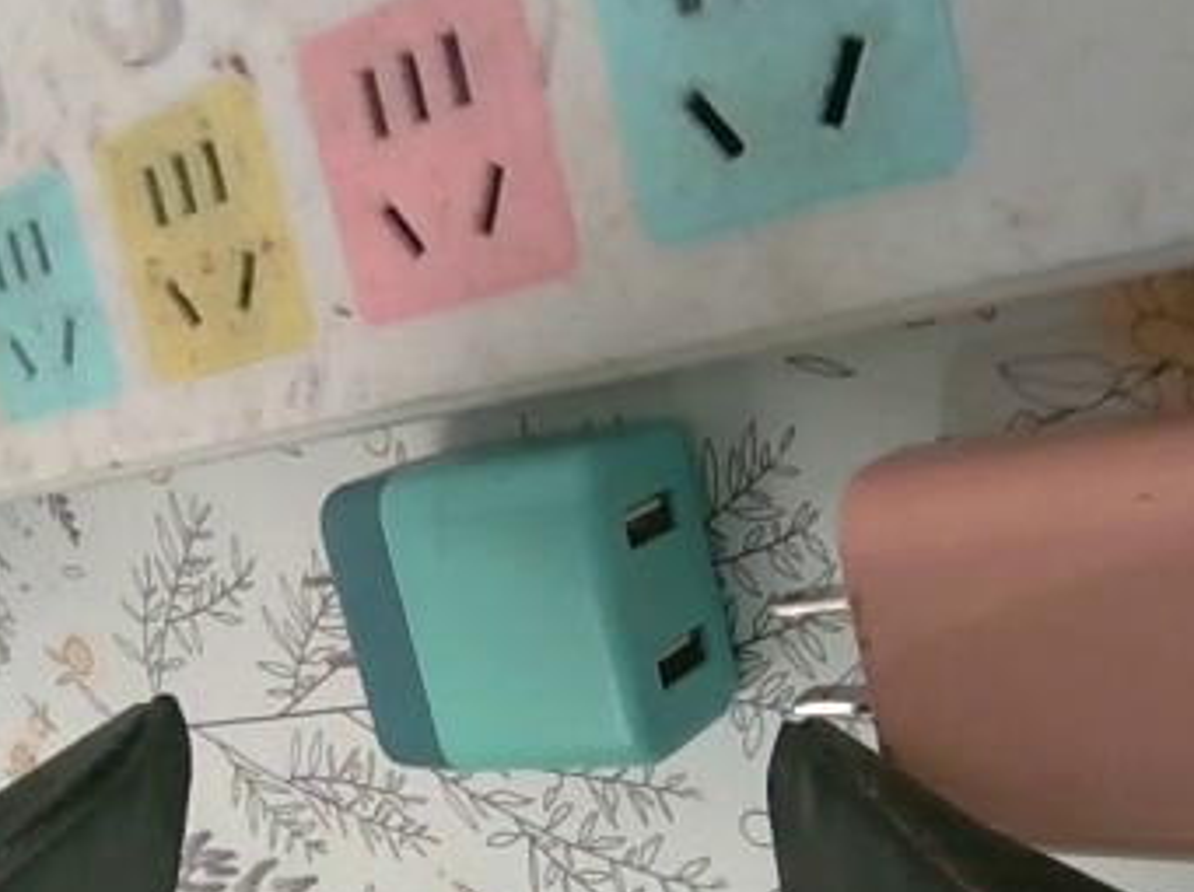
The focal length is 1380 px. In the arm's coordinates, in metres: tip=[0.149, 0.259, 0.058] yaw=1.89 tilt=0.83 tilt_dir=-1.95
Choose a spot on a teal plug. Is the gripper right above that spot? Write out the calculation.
Teal plug: pixel (540, 589)
Spot straight below the gripper: (590, 684)
Gap right in the picture ≈ -0.007 m
Gap up in the picture ≈ 0.010 m
Picture right, in the arm's axes = (cos(yaw), sin(yaw)) = (cos(1.89), sin(1.89)) = (-0.314, 0.949)
Picture up, in the arm's axes = (-sin(yaw), cos(yaw)) = (-0.949, -0.314)
Move = gap right × picture right + gap up × picture up = -0.007 × (-0.314, 0.949) + 0.010 × (-0.949, -0.314) = (-0.007, -0.010) m
Target = tip + move = (0.149, 0.259) + (-0.007, -0.010) = (0.142, 0.249) m
Distance to move = √((-0.007)² + (-0.010)²) = 0.012 m
Lined up (within 0.02 m)? 0.012 < 0.02, so yes
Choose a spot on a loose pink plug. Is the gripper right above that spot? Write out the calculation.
Loose pink plug: pixel (1108, 624)
Spot straight below the gripper: (590, 684)
Gap right in the picture ≈ 0.056 m
Gap up in the picture ≈ 0.023 m
Picture right, in the arm's axes = (cos(yaw), sin(yaw)) = (cos(1.89), sin(1.89)) = (-0.314, 0.949)
Picture up, in the arm's axes = (-sin(yaw), cos(yaw)) = (-0.949, -0.314)
Move = gap right × picture right + gap up × picture up = 0.056 × (-0.314, 0.949) + 0.023 × (-0.949, -0.314) = (-0.039, 0.046) m
Target = tip + move = (0.149, 0.259) + (-0.039, 0.046) = (0.110, 0.305) m
Distance to move = √((-0.039)² + 0.046²) = 0.060 m
Lined up (within 0.02 m)? 0.060 ≥ 0.02, so no
